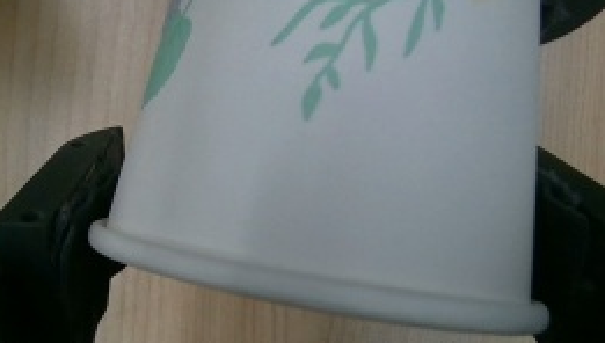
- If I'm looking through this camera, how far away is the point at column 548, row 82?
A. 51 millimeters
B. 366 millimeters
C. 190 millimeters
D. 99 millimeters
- C. 190 millimeters
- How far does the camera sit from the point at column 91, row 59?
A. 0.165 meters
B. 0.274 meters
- A. 0.165 meters
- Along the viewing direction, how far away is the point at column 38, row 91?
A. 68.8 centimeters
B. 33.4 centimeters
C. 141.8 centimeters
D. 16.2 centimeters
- D. 16.2 centimeters
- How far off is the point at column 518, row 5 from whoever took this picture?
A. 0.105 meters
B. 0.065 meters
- B. 0.065 meters
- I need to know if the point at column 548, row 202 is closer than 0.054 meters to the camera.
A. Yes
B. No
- B. No
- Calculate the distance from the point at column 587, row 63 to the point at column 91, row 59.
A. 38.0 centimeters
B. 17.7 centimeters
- B. 17.7 centimeters
